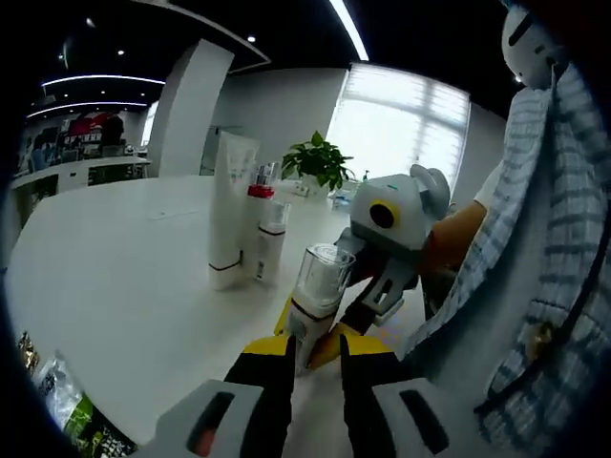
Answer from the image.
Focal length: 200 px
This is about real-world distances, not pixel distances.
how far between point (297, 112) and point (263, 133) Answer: 0.60 m
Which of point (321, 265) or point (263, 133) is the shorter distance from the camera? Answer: Point (321, 265)
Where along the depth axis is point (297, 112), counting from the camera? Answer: 2.40 m
